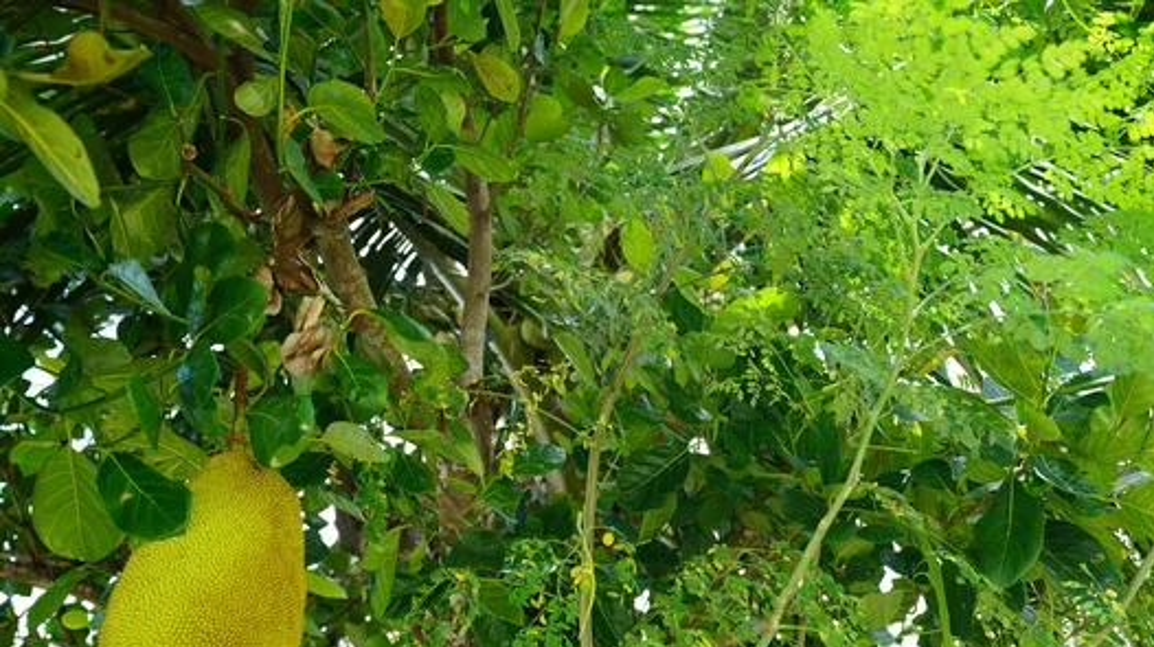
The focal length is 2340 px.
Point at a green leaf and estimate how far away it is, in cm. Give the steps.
Pixel: (91, 62)
Edge pixels: (20, 75), (150, 51)
Size in pixels = sqrt((150 - 20)^2 + (75 - 51)^2) = 132 px
Real size ≈ 13.5 cm
Depth = focal length * real size / size in pixels = 2340 * 13.5 / 132 = 239.3 cm
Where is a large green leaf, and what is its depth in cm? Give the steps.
Pixel: (73, 509)
Edge pixels: (55, 452), (91, 560)
Size in pixels = sqrt((91 - 55)^2 + (560 - 452)^2) = 114 px
Real size ≈ 13.6 cm
Depth = focal length * real size / size in pixels = 2340 * 13.6 / 114 = 279.2 cm
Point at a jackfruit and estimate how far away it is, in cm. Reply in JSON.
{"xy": [207, 623], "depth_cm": 286.2}
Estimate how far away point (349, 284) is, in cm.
321.6
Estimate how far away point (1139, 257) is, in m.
3.025
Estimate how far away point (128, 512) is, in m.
2.705
